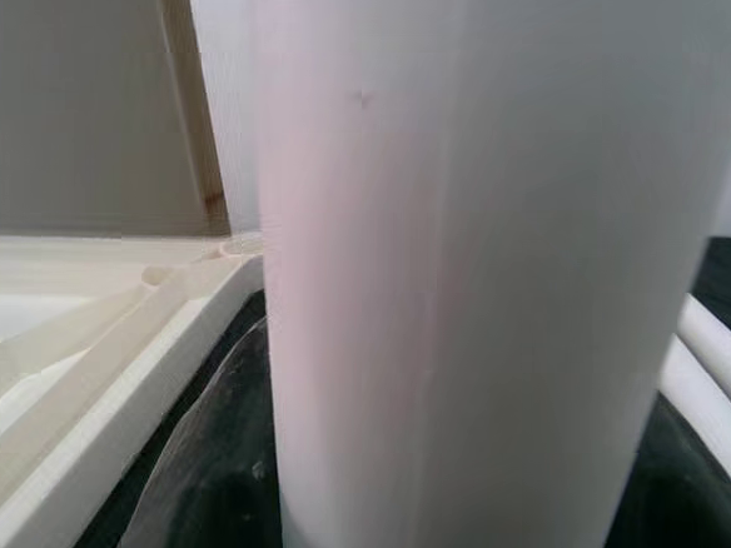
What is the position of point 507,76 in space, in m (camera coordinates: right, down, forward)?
(0.012, -0.016, 0.042)

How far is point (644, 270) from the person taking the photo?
0.051 metres

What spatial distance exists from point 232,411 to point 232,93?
0.505 metres

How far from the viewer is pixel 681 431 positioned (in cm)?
6.5

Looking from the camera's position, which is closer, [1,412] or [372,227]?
[372,227]

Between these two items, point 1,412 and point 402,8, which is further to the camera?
point 1,412

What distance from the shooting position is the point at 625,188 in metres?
0.046

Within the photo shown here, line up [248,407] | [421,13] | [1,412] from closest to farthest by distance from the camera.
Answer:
[421,13] → [248,407] → [1,412]

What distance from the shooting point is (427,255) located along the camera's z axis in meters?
0.048

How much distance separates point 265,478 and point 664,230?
1.94 inches

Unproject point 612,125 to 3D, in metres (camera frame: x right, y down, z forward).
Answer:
(0.021, -0.013, 0.043)

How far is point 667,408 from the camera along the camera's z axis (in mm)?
67

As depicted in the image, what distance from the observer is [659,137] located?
45 mm

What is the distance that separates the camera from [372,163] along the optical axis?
4.6 cm

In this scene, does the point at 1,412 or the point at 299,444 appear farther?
the point at 1,412

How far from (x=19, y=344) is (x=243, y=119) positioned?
0.298 meters

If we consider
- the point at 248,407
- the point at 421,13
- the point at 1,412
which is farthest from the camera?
the point at 1,412

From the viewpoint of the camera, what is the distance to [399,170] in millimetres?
46

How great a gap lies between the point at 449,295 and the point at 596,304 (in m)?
0.015

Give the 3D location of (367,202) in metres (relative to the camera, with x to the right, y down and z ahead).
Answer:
(0.000, -0.007, 0.048)

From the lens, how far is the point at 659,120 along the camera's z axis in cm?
4.4
